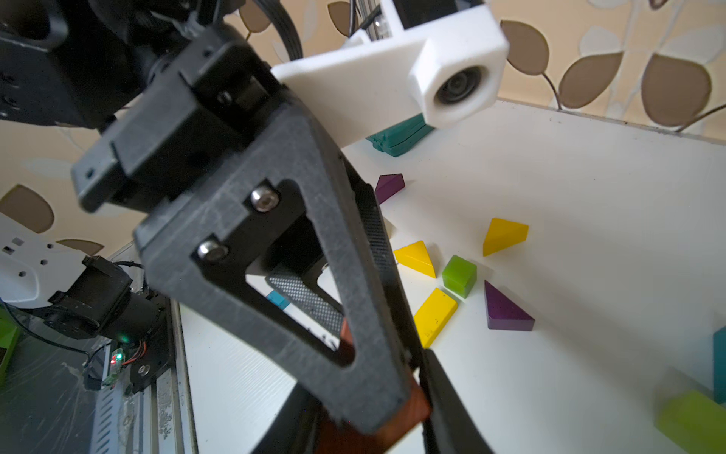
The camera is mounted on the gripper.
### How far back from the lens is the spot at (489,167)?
41.8 cm from the camera.

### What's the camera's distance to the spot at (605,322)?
The spot at (605,322) sits about 24.9 cm away.

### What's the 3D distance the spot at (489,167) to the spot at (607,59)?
Approximately 22.1 cm.

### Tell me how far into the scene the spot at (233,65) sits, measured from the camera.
6.6 cm or so.

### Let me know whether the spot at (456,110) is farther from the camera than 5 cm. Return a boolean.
True

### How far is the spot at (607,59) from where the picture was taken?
It's 38.4 cm away.

